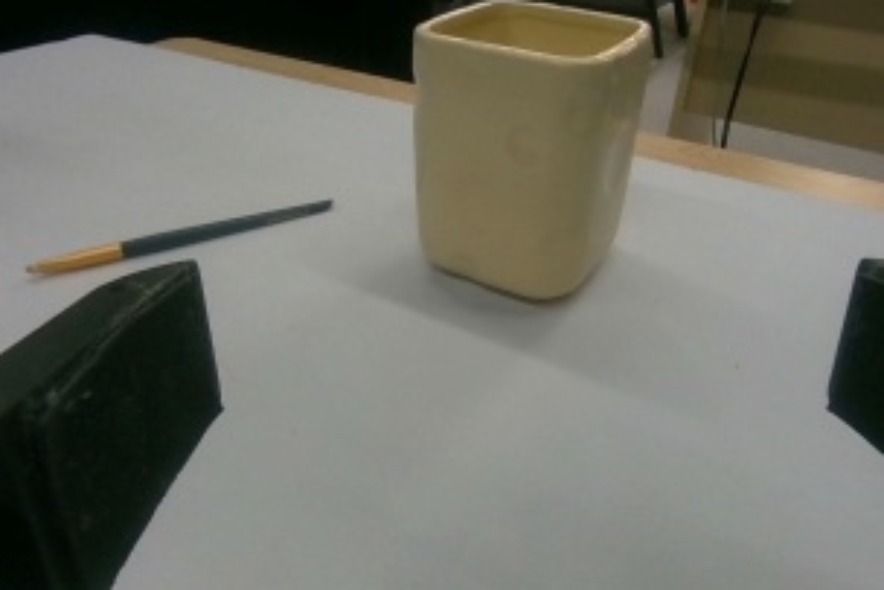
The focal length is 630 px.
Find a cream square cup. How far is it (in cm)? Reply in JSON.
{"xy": [533, 71], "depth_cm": 22.7}
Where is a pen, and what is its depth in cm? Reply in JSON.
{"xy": [114, 251], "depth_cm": 30.6}
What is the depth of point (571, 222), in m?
0.263
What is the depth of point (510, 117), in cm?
24.0
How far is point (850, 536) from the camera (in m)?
0.194
